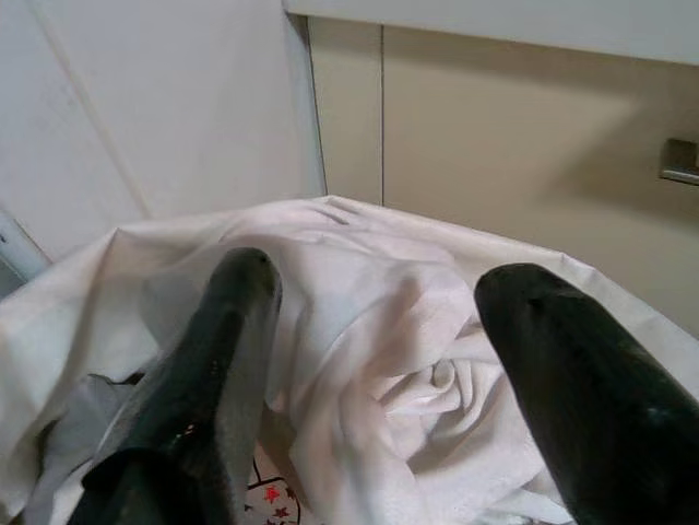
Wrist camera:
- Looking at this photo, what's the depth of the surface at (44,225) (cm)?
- approx. 19.5 centimetres
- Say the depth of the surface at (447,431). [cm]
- approx. 15.3 centimetres
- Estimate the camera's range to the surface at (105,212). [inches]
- approx. 8.6 inches
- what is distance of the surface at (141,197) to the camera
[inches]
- approx. 9.2 inches
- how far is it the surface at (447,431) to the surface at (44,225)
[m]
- approx. 0.190 metres
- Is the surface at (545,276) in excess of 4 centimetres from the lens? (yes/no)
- yes
